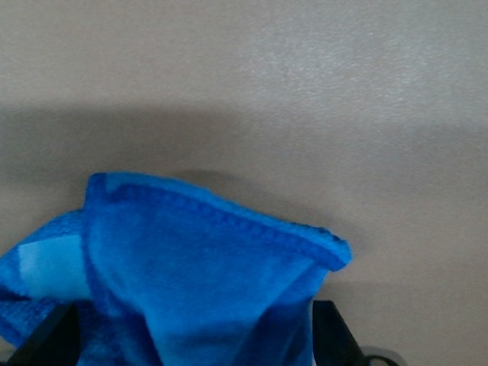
tool-frame up/down offset to the blue fabric wad: up by 2 cm
